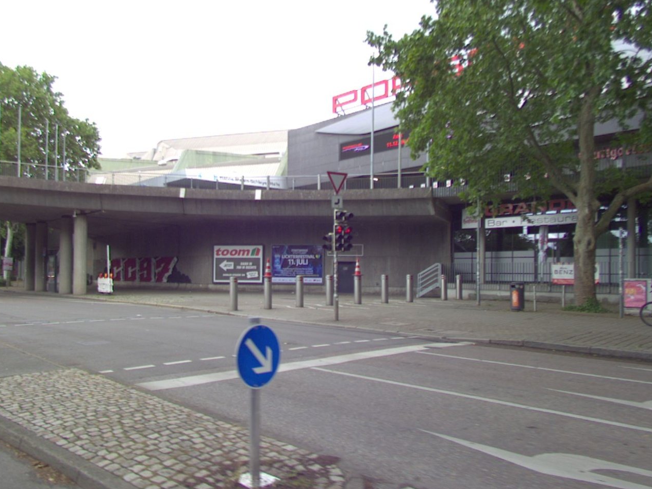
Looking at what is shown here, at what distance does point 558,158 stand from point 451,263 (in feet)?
43.0

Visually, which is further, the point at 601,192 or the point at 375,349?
the point at 601,192

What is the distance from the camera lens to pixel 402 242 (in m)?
34.9

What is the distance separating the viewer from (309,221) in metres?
35.3

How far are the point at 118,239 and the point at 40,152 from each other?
434 inches

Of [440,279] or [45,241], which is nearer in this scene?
[440,279]

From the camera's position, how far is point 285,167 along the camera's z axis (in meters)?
60.6

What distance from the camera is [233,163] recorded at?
7043 centimetres

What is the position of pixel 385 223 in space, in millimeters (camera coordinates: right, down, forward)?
(3906, -1336, 35067)

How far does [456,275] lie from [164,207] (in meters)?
17.7

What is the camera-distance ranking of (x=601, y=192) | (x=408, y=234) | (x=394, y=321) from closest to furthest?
(x=394, y=321) < (x=601, y=192) < (x=408, y=234)

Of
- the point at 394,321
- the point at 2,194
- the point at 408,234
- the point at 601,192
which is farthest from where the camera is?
the point at 408,234

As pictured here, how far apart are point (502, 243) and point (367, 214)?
8.93 m

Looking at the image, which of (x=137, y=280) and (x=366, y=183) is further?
(x=137, y=280)

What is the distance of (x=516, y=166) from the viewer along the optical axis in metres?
22.0

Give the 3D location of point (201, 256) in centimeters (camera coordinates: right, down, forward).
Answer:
(-917, 86, 3706)

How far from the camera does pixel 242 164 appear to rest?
217ft

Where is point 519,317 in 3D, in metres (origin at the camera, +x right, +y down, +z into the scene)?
(6.28, 2.34, 17.60)

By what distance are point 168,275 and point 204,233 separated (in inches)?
234

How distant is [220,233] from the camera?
36478 millimetres

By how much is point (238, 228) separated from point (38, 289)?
15720 millimetres

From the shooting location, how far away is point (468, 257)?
111 ft

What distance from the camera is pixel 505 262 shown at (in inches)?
1272
